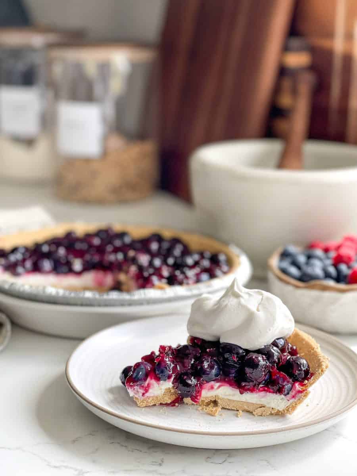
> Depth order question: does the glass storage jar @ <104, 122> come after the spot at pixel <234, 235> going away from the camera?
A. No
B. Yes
B. Yes
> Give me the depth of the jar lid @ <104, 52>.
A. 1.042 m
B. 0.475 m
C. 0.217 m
A. 1.042 m
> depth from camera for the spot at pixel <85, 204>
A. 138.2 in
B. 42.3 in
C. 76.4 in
B. 42.3 in
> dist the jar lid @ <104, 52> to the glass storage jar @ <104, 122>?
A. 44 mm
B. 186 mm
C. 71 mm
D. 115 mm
C. 71 mm
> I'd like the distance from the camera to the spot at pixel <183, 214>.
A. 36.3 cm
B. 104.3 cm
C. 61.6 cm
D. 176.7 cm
B. 104.3 cm
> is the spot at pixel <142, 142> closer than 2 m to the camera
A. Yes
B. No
A. Yes
